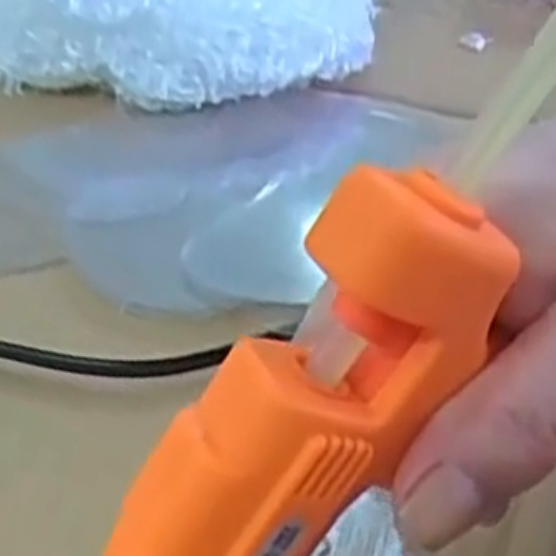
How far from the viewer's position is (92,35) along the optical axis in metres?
0.442

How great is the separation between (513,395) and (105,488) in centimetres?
13.1

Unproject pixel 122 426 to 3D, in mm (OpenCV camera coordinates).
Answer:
(-43, 41, 308)

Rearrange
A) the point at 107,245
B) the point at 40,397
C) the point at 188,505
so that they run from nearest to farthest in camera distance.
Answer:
the point at 188,505, the point at 40,397, the point at 107,245

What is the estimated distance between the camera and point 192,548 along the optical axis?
192 millimetres

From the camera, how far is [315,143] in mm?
454

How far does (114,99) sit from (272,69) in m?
0.065

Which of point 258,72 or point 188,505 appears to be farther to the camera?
point 258,72

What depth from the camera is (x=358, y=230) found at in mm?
180

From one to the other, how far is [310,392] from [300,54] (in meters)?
0.267

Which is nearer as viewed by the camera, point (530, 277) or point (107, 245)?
point (530, 277)

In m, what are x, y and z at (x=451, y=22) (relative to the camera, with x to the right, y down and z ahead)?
(0.080, -0.118, 0.536)

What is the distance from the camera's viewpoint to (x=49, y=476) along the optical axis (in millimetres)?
294

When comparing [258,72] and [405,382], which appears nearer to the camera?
[405,382]

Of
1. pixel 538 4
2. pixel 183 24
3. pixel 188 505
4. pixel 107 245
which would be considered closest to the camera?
pixel 188 505

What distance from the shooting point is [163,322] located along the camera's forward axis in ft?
1.123

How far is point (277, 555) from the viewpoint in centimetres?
19.8

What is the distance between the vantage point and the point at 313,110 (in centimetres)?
46.3

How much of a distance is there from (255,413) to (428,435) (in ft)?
0.116

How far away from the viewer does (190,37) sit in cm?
43.2

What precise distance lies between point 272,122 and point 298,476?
0.284m

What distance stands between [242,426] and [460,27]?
15.13 inches

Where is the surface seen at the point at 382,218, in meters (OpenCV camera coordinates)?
(0.016, -0.009, 0.178)
